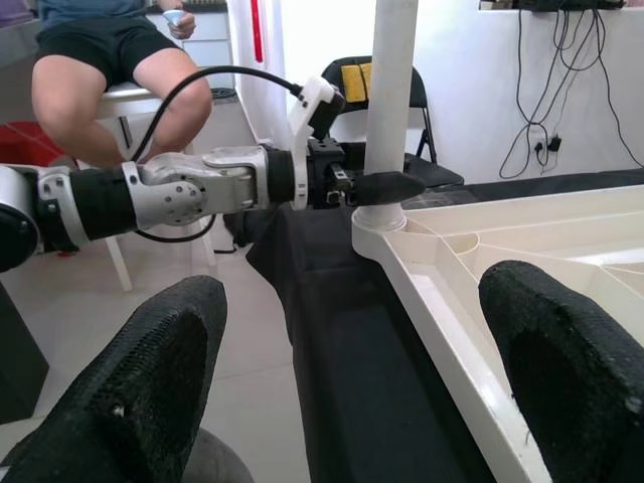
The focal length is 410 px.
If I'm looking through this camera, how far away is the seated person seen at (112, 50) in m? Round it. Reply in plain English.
I'd say 0.98 m.
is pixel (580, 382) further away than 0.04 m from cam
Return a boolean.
True
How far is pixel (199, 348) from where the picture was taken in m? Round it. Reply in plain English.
It's about 0.08 m away.
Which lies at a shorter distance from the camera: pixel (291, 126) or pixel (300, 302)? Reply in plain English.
Pretty sure it's pixel (291, 126).
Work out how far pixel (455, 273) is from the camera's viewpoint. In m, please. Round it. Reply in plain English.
Roughly 0.36 m from the viewpoint.
